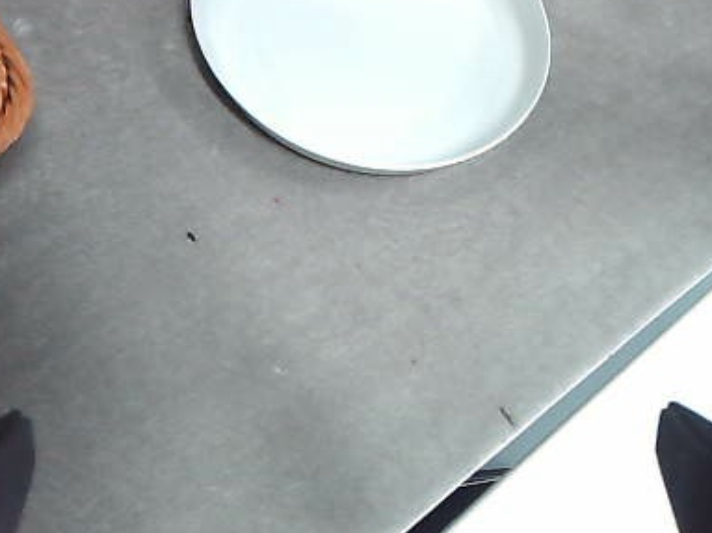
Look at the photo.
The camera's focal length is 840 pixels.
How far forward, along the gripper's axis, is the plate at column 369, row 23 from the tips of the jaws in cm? 35 cm.
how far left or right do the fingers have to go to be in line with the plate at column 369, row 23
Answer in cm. Right: 1 cm.
